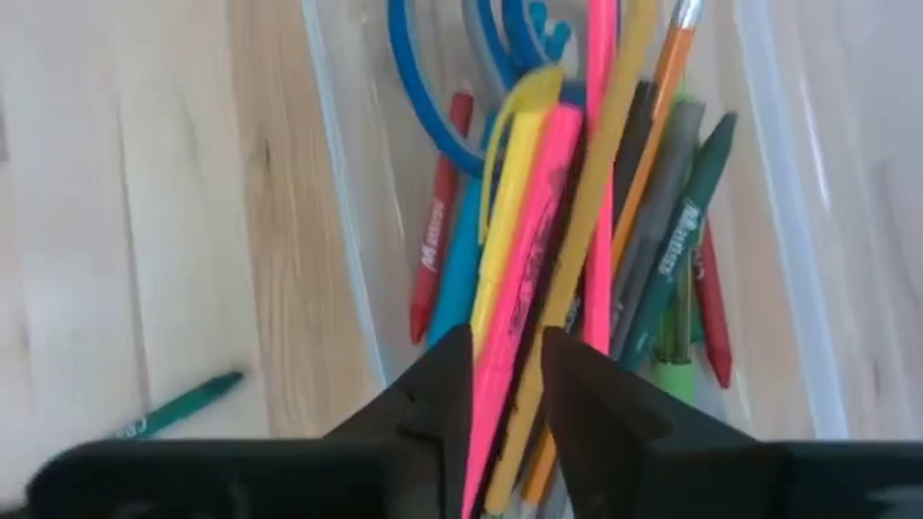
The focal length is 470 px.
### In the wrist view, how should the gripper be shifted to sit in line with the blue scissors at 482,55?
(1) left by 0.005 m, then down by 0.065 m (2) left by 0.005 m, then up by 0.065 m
(2) left by 0.005 m, then up by 0.065 m

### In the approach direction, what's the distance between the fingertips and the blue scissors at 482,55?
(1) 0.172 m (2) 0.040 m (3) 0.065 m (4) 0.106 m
(3) 0.065 m

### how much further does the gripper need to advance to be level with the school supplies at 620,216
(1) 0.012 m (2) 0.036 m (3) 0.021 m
(2) 0.036 m

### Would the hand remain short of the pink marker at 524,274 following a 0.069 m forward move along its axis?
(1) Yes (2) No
(2) No

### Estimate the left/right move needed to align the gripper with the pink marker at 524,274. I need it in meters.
Right by 0.006 m

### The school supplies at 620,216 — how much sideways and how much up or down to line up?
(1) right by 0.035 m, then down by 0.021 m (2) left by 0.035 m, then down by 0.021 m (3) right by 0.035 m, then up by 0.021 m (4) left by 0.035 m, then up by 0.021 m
(3) right by 0.035 m, then up by 0.021 m

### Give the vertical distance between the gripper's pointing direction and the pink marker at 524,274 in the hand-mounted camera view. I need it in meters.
Up by 0.006 m

